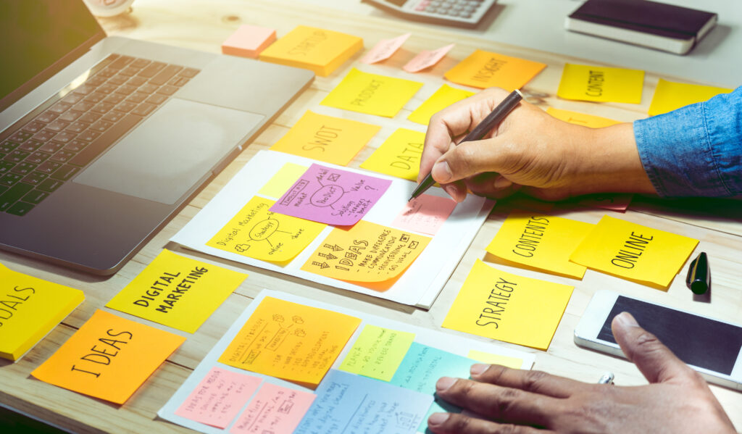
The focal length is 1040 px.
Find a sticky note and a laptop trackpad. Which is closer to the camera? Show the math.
Sticky note: pixel (109, 358), depth ≈ 71.1 cm
Laptop trackpad: pixel (170, 151), depth ≈ 88.4 cm
Depths: 71.1 < 88.4
Answer: sticky note
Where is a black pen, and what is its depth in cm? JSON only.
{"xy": [477, 132], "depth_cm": 82.2}
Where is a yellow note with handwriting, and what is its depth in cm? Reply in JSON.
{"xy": [290, 341], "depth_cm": 70.8}
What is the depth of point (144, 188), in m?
0.845
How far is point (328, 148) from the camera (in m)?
0.894
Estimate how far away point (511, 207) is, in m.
0.817
